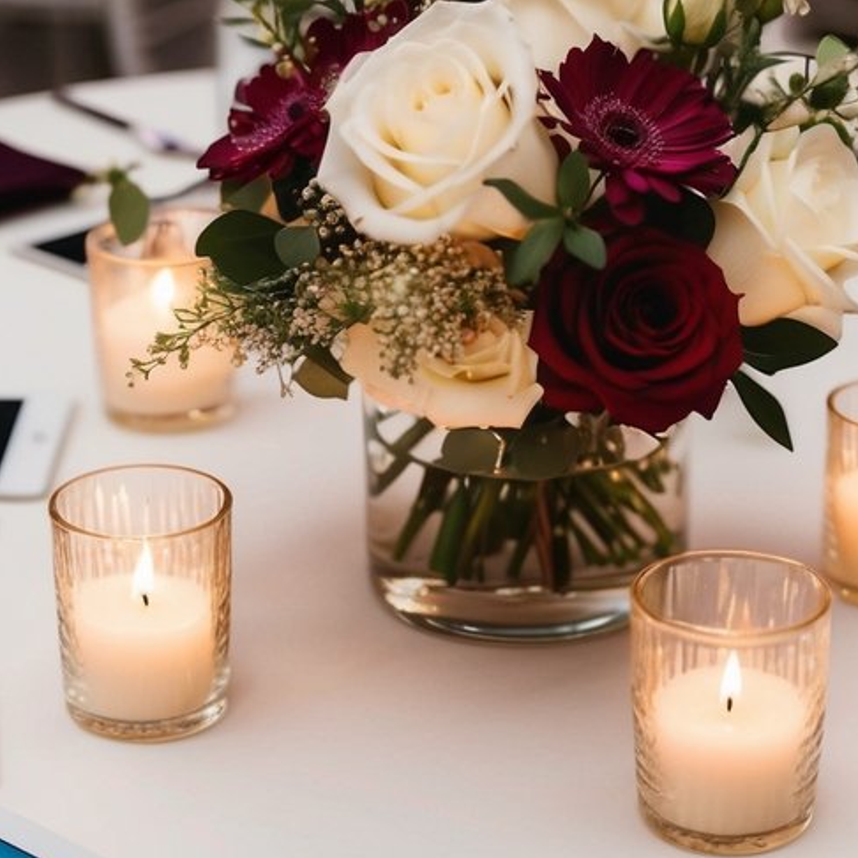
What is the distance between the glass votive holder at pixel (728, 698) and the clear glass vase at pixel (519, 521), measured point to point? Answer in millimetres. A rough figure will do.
133
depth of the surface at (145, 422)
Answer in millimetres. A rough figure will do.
1253
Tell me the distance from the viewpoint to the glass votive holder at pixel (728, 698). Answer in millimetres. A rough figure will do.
995
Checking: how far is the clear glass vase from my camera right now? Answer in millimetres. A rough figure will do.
1107
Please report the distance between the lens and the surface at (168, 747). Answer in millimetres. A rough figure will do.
1060
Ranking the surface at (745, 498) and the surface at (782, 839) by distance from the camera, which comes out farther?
surface at (745, 498)
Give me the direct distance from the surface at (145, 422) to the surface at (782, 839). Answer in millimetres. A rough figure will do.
338
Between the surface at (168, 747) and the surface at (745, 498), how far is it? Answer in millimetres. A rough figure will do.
246
